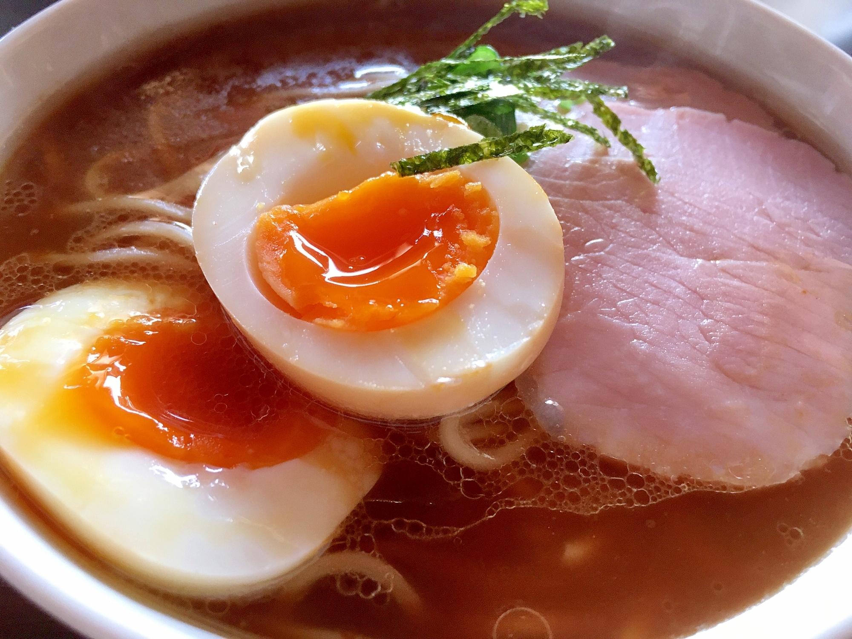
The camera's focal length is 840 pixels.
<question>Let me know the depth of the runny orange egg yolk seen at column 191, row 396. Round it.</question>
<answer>12cm, roughly.</answer>
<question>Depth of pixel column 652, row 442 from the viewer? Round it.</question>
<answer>Looks like 12cm.</answer>
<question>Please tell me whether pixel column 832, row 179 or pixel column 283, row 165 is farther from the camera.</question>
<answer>It's pixel column 832, row 179.</answer>
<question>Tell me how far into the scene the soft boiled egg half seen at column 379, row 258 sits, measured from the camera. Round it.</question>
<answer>Roughly 11cm from the viewpoint.</answer>
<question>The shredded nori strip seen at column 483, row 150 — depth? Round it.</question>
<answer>Roughly 12cm from the viewpoint.</answer>
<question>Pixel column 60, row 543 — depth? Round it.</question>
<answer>Looks like 10cm.</answer>
